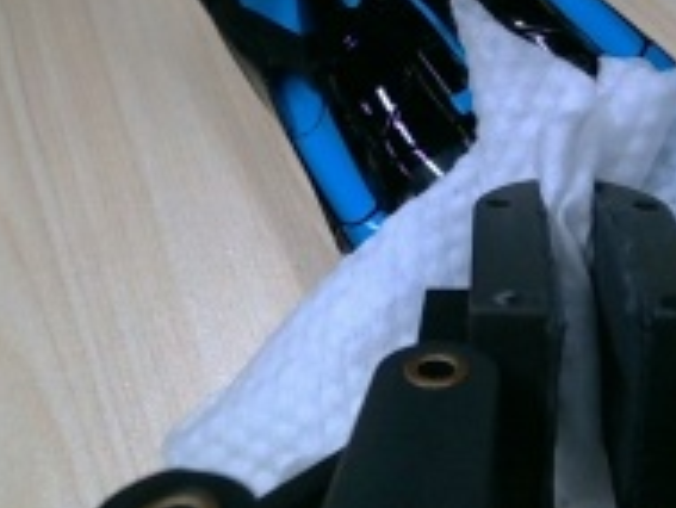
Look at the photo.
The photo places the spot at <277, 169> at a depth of 169 millimeters.
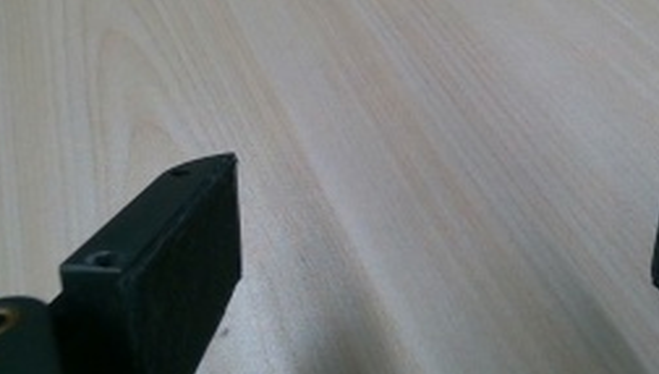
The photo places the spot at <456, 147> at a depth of 137 millimeters.
